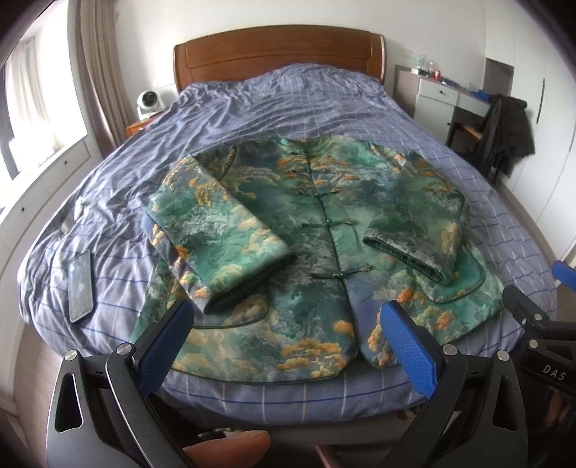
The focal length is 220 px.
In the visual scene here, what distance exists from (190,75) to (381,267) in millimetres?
2156

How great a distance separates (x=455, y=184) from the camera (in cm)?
51.2

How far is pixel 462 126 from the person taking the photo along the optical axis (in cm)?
161.3

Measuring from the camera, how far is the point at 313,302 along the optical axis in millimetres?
267

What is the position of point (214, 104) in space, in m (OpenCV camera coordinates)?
(-0.467, -0.869, 1.188)

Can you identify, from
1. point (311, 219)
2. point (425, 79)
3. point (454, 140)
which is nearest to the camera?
point (311, 219)

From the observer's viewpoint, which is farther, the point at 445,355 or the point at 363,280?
the point at 363,280

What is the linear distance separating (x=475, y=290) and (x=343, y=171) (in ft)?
1.251

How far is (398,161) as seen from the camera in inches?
20.14

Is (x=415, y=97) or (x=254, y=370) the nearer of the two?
(x=254, y=370)

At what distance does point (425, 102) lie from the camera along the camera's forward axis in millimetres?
1407

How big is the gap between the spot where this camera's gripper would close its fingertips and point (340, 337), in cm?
14.8

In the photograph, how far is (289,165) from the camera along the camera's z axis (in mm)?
531

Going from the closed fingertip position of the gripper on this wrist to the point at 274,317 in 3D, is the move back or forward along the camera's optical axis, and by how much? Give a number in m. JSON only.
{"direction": "forward", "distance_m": 0.130}

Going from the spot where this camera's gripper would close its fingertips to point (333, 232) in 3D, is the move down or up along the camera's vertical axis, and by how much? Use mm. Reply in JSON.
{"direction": "up", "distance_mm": 47}

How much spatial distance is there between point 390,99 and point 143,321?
1662 mm

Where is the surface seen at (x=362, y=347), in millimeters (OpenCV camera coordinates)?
(89, 128, 233)

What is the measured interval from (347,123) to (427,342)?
0.944 metres

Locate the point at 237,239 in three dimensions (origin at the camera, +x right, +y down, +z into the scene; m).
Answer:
(-0.073, 0.000, 0.321)

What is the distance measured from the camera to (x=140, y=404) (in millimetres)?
39

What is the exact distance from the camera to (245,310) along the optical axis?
263 millimetres

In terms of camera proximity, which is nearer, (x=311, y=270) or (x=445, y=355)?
(x=445, y=355)

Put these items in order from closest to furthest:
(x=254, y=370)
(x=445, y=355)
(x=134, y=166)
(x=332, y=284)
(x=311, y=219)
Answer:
(x=445, y=355) < (x=254, y=370) < (x=332, y=284) < (x=311, y=219) < (x=134, y=166)

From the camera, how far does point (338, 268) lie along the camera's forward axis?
1.018 feet

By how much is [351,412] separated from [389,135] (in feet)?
2.867

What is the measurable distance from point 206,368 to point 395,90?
8.429 ft

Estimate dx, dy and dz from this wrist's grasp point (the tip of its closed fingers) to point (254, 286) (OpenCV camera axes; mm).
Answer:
(-42, 26, 153)
